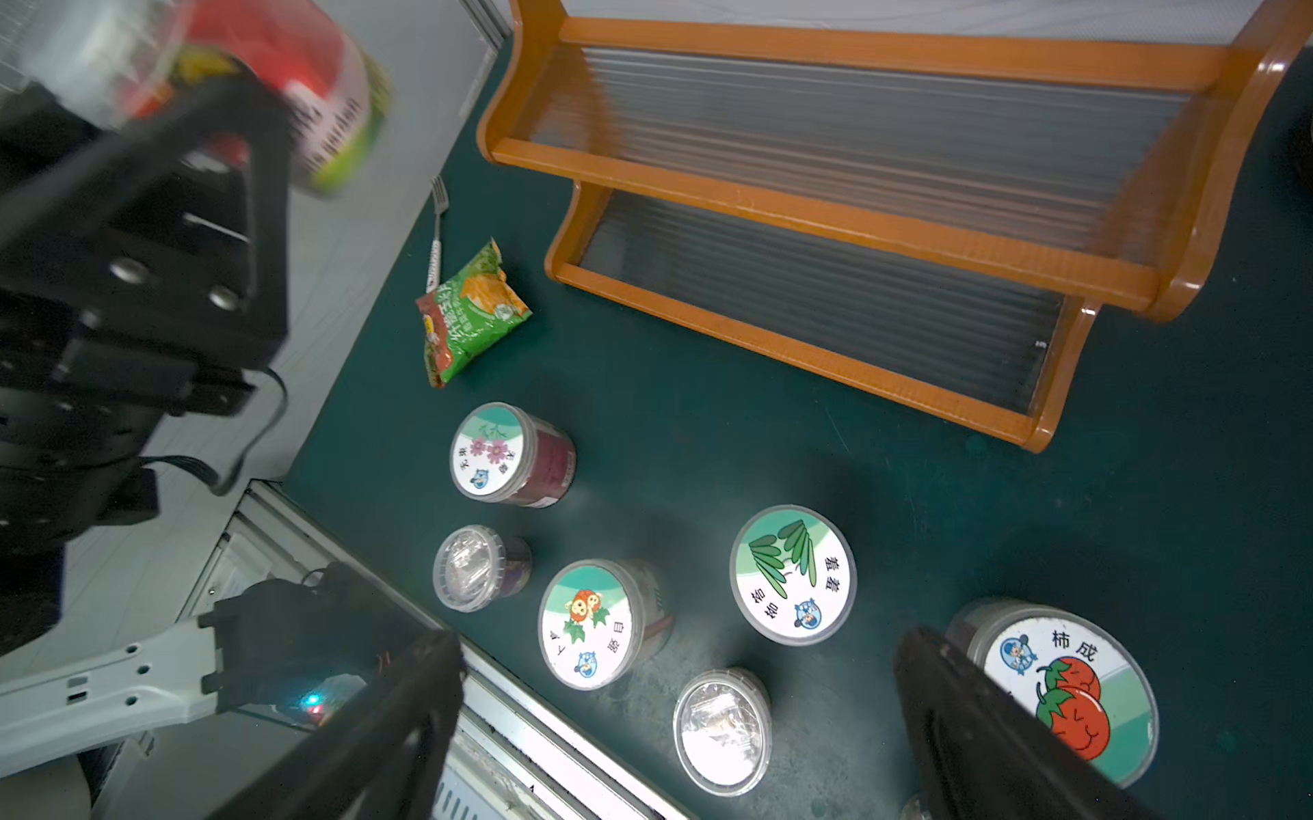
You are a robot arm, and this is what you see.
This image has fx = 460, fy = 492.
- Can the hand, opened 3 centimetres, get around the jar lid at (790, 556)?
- Nope.
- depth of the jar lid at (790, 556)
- ~12.4 inches.
